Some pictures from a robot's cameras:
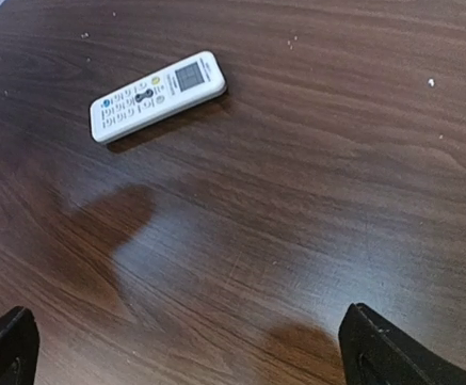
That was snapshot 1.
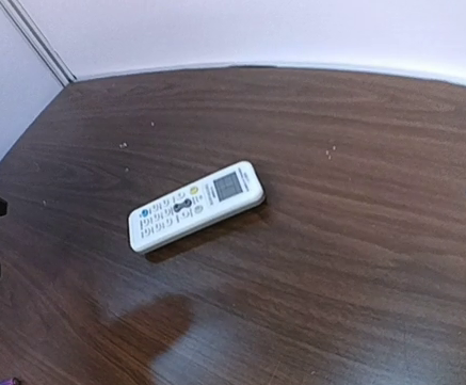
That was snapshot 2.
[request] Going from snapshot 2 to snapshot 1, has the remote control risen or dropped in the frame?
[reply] risen
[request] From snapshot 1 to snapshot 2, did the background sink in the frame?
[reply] yes
